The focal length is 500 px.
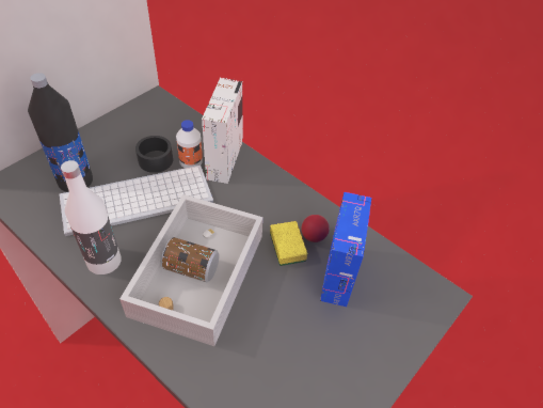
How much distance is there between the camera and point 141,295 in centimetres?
107.8

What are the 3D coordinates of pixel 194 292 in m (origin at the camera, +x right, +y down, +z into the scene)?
(-0.169, 0.194, 1.105)

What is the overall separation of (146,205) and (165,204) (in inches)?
1.85

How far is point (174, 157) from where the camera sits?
138.0cm

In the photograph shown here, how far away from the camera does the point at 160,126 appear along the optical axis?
1459 mm

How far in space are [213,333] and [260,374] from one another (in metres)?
0.124

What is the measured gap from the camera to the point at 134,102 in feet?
5.003

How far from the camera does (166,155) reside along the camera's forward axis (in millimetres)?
1319

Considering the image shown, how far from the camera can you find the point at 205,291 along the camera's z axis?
1.108 m

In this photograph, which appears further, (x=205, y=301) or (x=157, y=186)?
(x=157, y=186)

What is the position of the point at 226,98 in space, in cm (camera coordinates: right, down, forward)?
(-10.9, -25.3, 123.0)

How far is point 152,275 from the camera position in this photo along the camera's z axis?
1107mm

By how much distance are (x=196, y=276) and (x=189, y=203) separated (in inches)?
7.58

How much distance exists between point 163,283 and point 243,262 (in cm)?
18.9

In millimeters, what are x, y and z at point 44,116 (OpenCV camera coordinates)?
(-491, -187, 1101)

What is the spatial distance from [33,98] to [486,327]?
6.131 ft

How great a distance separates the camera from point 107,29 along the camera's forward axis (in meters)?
1.349

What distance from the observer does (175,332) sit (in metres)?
1.038

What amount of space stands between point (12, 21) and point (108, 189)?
1.395 ft
